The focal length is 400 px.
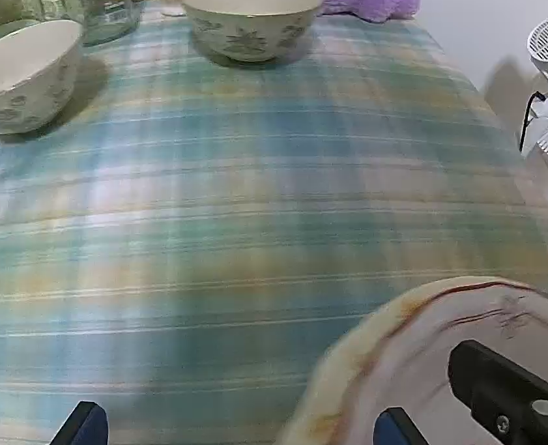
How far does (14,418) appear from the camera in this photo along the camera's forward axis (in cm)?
15.6

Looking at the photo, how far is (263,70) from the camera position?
35.0 centimetres

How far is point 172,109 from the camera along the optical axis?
30.7cm

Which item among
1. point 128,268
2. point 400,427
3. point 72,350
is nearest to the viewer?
point 400,427

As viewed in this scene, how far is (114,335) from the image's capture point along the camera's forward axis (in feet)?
0.624

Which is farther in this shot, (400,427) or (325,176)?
(325,176)

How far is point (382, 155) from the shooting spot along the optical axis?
0.942 feet

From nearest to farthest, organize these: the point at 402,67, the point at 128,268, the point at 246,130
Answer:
1. the point at 128,268
2. the point at 246,130
3. the point at 402,67

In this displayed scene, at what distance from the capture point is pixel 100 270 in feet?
0.700

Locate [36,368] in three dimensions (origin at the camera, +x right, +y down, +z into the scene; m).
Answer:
(-0.126, 0.073, 0.174)

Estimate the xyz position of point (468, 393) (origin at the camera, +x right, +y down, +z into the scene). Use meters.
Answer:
(0.061, 0.049, 0.104)

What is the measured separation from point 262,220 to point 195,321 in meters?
0.075

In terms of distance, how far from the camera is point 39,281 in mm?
206

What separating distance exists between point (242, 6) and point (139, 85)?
128 mm

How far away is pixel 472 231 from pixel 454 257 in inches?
1.23

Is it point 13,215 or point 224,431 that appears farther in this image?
point 13,215

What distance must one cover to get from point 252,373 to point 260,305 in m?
0.037

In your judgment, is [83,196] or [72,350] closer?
[72,350]

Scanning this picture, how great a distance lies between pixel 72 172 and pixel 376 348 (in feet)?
0.769

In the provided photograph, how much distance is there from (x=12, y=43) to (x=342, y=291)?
0.348m

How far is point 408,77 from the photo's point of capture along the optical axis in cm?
36.5

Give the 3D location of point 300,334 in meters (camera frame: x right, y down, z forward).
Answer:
(0.014, 0.057, 0.198)

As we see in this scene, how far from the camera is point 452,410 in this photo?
0.153 meters
